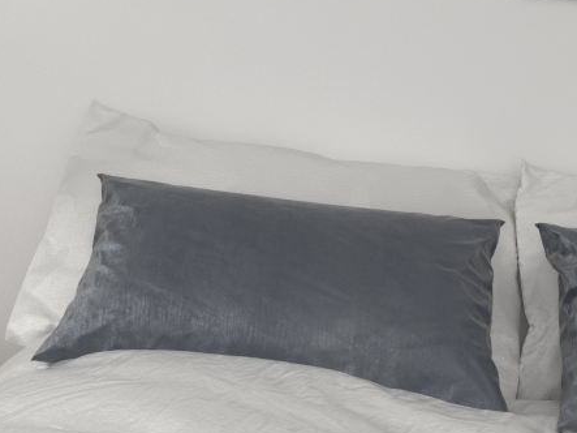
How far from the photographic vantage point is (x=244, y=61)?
105 inches

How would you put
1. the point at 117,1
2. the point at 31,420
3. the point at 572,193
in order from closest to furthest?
the point at 31,420 < the point at 572,193 < the point at 117,1

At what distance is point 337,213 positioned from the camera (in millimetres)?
2219

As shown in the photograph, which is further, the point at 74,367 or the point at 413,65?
the point at 413,65

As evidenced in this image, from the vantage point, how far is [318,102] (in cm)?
267

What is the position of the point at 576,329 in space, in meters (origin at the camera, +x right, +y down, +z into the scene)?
(0.50, 0.19, 2.11)

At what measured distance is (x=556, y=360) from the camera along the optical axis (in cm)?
224

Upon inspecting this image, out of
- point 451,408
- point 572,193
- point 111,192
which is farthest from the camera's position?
point 572,193

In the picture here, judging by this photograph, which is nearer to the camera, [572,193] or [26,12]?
[572,193]

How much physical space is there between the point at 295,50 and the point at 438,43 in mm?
327

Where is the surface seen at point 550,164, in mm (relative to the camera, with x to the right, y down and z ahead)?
(588, -119, 2652)

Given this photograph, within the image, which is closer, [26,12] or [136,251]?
[136,251]

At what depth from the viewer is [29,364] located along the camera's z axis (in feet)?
6.80

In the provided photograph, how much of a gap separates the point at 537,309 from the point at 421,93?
23.1 inches

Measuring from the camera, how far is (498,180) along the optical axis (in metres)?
2.57

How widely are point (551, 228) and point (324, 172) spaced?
1.52ft

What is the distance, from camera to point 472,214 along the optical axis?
2.45m

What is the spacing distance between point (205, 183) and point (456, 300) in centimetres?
59

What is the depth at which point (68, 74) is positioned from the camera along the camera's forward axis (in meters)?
2.69

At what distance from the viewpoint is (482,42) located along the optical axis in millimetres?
2637

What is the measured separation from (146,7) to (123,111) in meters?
0.25

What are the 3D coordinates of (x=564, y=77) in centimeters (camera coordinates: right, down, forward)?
(62, -31, 263)

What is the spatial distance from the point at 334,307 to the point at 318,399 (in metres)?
0.20
